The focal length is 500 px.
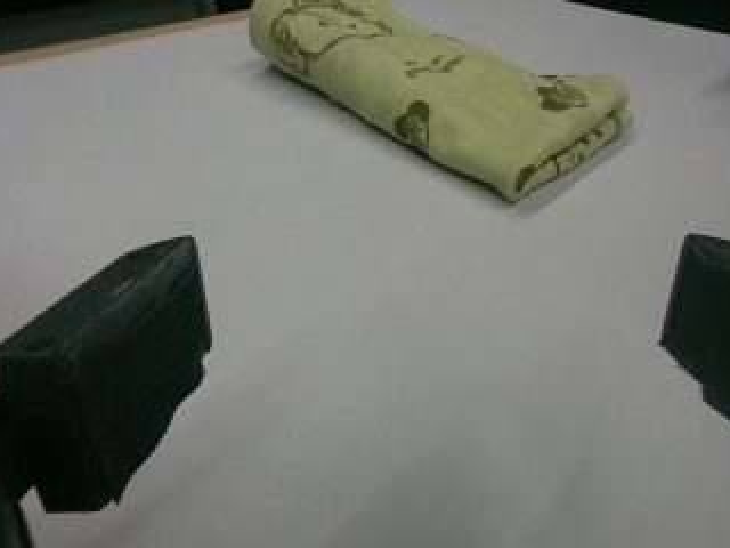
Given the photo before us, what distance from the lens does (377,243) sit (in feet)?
0.68

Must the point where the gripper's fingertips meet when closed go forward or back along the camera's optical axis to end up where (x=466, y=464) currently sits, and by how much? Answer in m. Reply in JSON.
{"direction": "forward", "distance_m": 0.021}

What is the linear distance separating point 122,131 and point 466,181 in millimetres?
195

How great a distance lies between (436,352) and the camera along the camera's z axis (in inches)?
6.39

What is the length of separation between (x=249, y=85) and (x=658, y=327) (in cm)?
29.1

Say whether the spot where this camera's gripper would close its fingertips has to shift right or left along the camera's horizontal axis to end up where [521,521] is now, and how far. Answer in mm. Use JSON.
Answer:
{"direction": "right", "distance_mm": 21}

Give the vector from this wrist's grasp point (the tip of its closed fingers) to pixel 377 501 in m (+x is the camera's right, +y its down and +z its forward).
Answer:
(-0.015, 0.055, 0.015)

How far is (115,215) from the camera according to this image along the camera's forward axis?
0.22 meters

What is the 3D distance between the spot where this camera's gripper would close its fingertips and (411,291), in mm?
75

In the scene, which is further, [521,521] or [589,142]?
[589,142]

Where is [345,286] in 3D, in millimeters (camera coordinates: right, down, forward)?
(-7, 5, 188)

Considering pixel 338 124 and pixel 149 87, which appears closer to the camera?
pixel 338 124

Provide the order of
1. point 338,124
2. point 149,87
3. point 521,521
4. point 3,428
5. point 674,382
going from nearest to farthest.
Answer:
point 3,428, point 521,521, point 674,382, point 338,124, point 149,87

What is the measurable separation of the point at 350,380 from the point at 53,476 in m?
0.10

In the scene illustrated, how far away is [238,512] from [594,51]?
0.44 metres

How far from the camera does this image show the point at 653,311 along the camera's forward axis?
0.18m

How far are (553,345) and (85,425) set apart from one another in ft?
0.46

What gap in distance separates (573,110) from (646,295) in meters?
0.11

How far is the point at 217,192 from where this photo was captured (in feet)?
0.78

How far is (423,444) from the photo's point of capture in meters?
0.14

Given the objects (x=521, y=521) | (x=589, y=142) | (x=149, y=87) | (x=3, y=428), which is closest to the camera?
(x=3, y=428)

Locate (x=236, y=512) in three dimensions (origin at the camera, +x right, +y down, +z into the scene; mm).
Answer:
(-31, 59, 124)

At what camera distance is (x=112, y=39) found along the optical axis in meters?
0.41

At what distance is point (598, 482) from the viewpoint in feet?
0.42

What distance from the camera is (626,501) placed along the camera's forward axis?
123 millimetres

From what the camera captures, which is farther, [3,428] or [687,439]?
[687,439]

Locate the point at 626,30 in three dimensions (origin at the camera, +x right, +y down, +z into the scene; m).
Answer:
(0.248, -0.231, 0.450)
